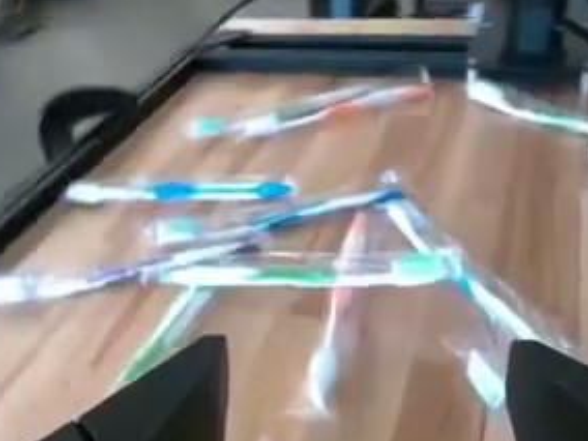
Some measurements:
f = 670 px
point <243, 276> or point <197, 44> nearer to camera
Point <243, 276>
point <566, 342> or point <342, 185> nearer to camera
Point <566, 342>
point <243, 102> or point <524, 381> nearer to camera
Point <524, 381>
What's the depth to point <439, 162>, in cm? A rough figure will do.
56 centimetres
